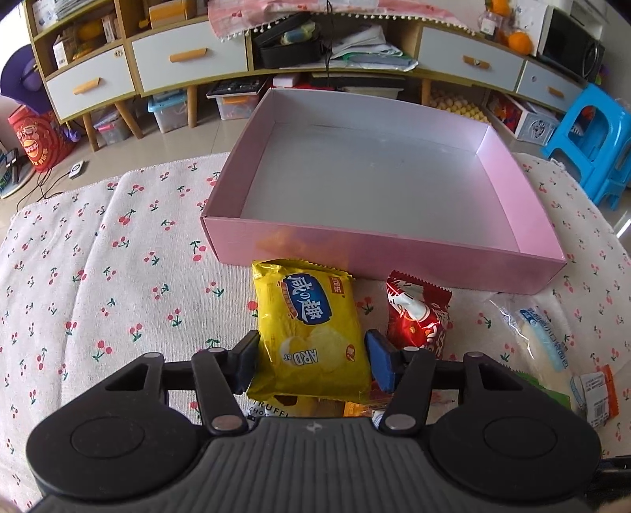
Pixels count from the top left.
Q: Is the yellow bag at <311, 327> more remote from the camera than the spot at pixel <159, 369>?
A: Yes
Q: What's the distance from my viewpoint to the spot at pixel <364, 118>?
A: Its depth is about 280 mm.
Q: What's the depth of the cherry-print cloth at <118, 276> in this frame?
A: Approximately 187 mm.
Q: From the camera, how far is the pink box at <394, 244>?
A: Maybe 159 mm.
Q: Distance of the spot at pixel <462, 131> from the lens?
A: That's 272 mm.
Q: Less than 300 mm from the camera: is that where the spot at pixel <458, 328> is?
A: Yes
